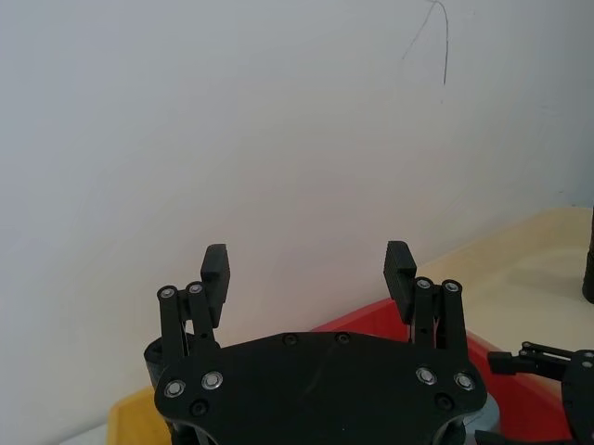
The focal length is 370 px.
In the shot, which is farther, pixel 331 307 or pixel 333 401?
pixel 331 307

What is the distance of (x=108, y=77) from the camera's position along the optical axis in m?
0.355

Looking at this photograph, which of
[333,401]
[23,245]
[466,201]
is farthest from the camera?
[466,201]

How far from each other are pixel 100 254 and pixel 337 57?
1.171 ft

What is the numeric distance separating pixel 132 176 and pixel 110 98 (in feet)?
0.262

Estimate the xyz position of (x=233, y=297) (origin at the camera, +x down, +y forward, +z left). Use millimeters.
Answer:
(93, 466, 80)

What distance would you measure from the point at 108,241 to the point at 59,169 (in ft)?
0.283

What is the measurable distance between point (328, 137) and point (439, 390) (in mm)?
406

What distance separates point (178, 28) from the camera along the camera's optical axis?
0.366 m

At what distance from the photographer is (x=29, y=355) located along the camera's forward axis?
1.307ft

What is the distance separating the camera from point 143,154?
387 millimetres

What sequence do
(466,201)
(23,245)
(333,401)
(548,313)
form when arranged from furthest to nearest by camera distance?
(466,201) > (548,313) > (23,245) > (333,401)

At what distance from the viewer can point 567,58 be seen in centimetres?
62.0

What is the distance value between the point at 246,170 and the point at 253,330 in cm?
21.3

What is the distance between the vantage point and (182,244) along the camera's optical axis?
0.426 meters

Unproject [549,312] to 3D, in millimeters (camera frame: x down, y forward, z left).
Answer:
(128, 521, -365)

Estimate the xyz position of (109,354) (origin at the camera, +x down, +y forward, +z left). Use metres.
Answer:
(0.156, 0.431, 0.223)

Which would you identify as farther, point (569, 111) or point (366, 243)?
point (569, 111)

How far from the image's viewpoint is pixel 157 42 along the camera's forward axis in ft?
1.189

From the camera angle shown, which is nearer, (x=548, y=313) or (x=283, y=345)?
(x=283, y=345)

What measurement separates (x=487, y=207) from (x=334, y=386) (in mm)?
632

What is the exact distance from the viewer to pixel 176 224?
1.375 feet

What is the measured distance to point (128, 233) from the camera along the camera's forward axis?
1.309 ft
